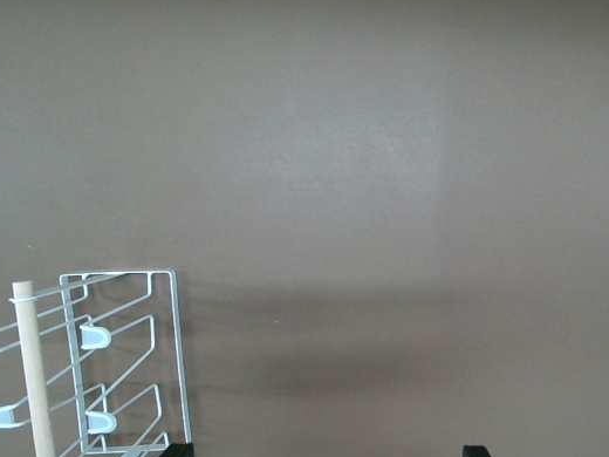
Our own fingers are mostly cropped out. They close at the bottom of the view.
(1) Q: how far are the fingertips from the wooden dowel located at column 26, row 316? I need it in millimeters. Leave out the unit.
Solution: 340
